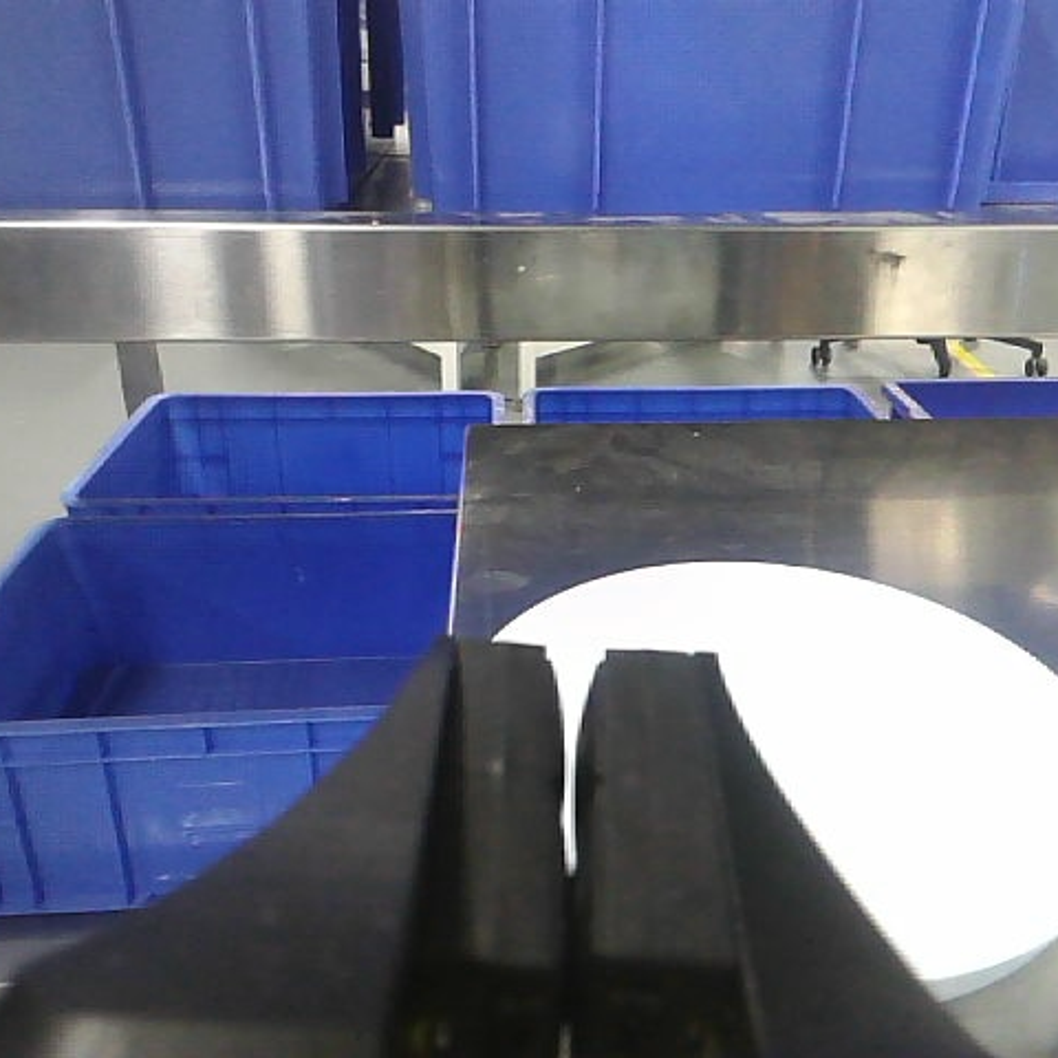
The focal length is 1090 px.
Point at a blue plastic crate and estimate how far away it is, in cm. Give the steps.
Pixel: (567, 104)
Edge pixels: (411, 106), (1001, 106)
Size in the image = 1001 − 411 = 590 px
Real size ≈ 30.0 cm
Depth = focal length × real size ÷ size in the image = 1090 × 30.0 ÷ 590 = 55.4 cm
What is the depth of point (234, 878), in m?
0.072
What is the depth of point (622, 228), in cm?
55.6
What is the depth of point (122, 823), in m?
0.773
